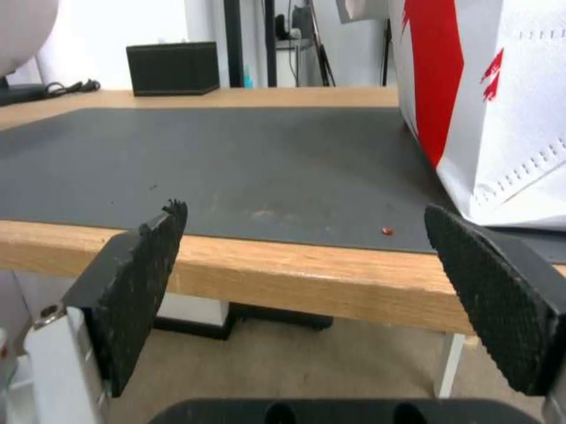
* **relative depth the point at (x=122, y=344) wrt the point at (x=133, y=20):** -77.0 cm
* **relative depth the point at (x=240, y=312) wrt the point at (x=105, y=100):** 46.7 cm
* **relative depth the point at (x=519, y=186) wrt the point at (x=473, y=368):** -81.0 cm
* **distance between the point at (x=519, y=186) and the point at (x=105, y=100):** 88.5 cm
